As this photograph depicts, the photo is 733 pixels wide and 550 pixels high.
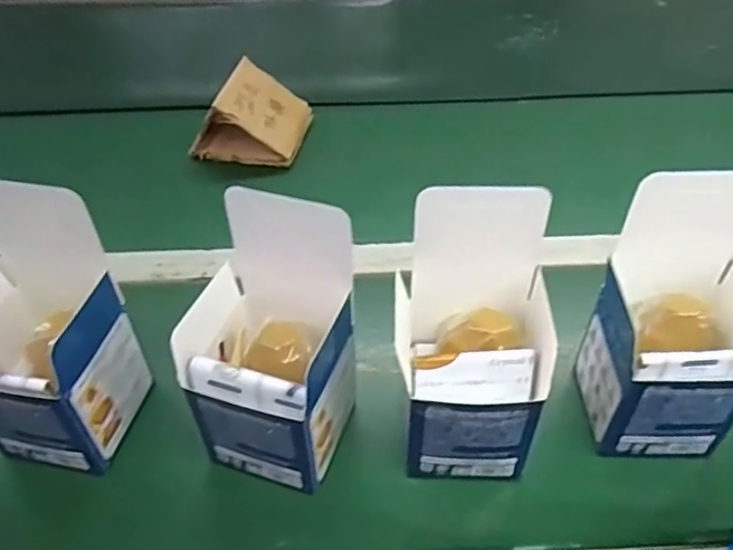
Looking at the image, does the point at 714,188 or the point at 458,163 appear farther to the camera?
the point at 458,163

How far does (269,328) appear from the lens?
414 mm

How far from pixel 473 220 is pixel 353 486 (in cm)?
24.3

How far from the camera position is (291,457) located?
398 millimetres

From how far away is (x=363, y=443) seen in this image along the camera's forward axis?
491mm

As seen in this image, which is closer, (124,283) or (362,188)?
(124,283)

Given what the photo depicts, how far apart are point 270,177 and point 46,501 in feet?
1.397

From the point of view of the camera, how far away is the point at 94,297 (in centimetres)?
39.9

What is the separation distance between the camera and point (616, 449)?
0.438 m

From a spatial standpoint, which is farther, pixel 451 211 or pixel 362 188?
pixel 362 188

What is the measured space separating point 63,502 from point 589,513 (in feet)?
1.394

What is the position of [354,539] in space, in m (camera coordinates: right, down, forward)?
(-0.009, 0.210, 0.498)

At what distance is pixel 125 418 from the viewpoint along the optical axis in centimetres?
45.3

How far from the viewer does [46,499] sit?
1.685 feet

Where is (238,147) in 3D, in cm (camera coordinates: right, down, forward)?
(-14.3, -14.3, 70.1)

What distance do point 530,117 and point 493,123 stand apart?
49mm

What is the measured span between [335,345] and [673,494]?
298 mm

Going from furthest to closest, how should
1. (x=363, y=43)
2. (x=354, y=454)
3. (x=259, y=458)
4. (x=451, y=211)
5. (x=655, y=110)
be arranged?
(x=363, y=43)
(x=655, y=110)
(x=354, y=454)
(x=259, y=458)
(x=451, y=211)

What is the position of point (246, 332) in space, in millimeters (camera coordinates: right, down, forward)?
(-81, 39, 424)

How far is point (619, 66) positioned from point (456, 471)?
0.659 meters

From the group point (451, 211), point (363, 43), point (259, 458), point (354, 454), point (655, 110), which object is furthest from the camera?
point (363, 43)

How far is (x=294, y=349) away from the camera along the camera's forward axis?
0.399 m

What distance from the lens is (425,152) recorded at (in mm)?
839
